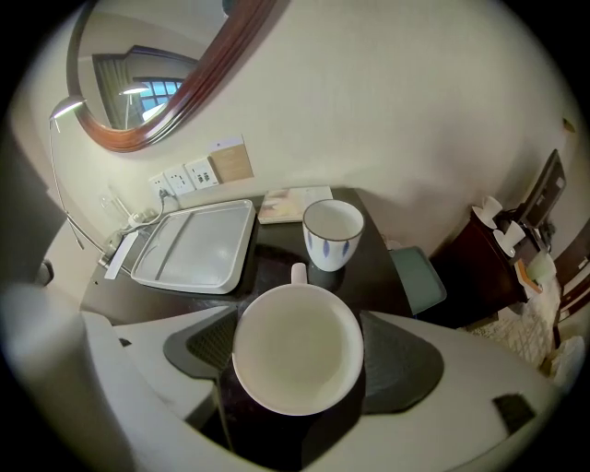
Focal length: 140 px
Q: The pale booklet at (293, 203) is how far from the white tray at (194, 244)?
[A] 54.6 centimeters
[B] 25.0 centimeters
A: [B]
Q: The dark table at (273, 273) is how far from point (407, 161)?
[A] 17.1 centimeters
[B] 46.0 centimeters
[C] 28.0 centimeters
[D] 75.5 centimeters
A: [B]
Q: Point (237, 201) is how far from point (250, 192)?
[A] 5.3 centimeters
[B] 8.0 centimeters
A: [B]
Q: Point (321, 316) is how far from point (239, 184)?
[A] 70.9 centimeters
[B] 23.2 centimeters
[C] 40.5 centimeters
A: [C]
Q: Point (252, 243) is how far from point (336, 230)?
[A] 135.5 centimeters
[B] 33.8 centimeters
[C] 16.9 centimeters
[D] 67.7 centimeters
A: [C]
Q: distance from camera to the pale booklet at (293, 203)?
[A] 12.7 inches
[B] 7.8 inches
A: [A]
